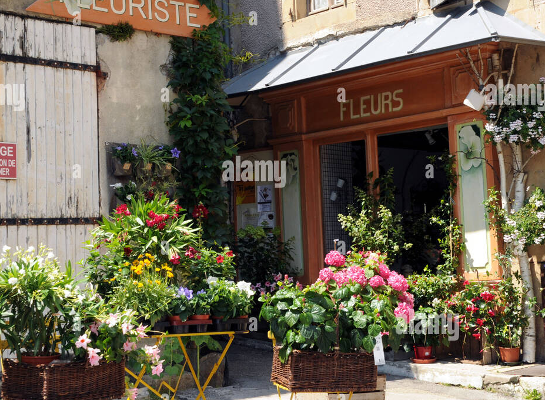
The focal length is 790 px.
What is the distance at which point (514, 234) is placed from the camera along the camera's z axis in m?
8.63

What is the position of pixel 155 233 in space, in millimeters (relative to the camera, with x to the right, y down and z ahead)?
(-1086, 314, 7352)

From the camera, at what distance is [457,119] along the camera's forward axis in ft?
31.0

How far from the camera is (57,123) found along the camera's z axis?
27.2ft

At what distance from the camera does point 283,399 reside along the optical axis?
775cm

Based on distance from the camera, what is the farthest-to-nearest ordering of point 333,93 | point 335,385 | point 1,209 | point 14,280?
1. point 333,93
2. point 1,209
3. point 335,385
4. point 14,280

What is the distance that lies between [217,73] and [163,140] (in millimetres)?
1024

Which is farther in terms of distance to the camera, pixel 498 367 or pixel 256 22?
pixel 256 22

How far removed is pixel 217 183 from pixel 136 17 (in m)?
2.12

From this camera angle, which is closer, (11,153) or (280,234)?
(11,153)

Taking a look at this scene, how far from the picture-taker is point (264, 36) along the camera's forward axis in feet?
39.4

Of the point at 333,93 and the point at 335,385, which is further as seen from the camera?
the point at 333,93

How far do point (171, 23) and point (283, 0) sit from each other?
2962mm

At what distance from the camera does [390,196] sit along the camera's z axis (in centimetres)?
1032

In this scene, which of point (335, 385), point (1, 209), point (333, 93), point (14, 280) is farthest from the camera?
point (333, 93)

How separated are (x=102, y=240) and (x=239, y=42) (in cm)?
583

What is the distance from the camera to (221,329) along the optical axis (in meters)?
5.85

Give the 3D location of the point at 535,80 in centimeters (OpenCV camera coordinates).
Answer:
(292, -132, 891)

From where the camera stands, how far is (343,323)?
19.7ft

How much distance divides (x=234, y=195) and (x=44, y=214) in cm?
452

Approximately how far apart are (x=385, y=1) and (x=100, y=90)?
160 inches

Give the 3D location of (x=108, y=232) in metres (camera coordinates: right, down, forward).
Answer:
(-1.54, 0.30, 7.45)

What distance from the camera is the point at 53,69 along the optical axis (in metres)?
8.29
